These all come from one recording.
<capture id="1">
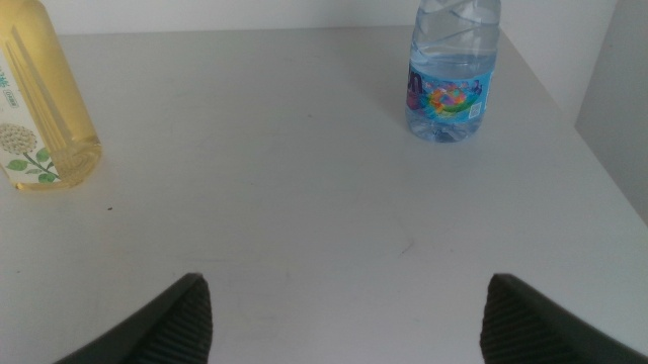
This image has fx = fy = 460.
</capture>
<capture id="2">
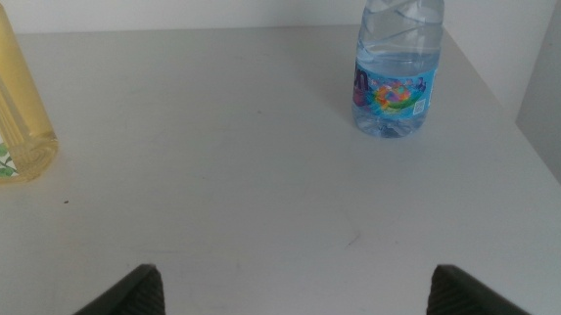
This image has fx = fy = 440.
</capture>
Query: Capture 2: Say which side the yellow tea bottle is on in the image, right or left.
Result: left
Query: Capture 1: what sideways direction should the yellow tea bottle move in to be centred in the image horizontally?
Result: right
